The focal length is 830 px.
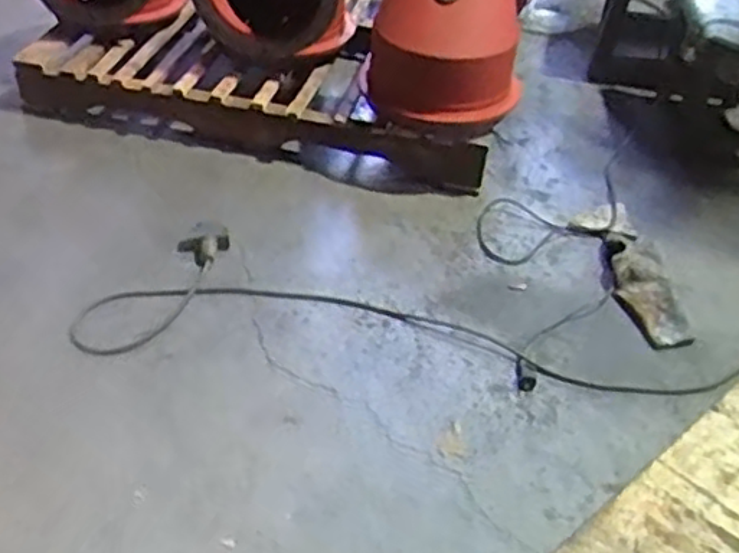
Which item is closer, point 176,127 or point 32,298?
point 32,298

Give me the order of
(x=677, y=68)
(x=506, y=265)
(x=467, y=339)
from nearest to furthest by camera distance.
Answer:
(x=467, y=339) < (x=506, y=265) < (x=677, y=68)

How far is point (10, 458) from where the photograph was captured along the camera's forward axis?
4.032 feet

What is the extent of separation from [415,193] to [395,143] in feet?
0.370

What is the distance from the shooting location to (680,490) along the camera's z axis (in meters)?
0.691

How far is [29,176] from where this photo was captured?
1.826m

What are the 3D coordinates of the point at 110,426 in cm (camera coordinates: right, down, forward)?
(-40.5, 23.5, 129.3)

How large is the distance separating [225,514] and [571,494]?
0.497m

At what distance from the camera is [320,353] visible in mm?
1408

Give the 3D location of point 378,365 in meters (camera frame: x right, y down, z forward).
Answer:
(0.014, 0.149, 1.404)

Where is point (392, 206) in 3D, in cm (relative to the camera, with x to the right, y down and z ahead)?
(4.7, -14.4, 171.4)

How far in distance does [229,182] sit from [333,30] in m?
0.464

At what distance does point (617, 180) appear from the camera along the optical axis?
1.792 m

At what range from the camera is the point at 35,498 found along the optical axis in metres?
1.182

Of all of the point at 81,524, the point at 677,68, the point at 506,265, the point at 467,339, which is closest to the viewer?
the point at 81,524

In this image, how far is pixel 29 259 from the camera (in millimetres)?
1580

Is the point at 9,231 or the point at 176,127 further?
the point at 176,127

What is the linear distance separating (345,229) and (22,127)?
2.911 feet

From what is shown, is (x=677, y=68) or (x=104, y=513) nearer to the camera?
(x=104, y=513)

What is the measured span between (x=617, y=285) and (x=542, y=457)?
15.03 inches

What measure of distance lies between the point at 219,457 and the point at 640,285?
0.772 m

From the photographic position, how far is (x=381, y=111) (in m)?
1.789

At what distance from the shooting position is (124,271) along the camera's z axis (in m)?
1.569
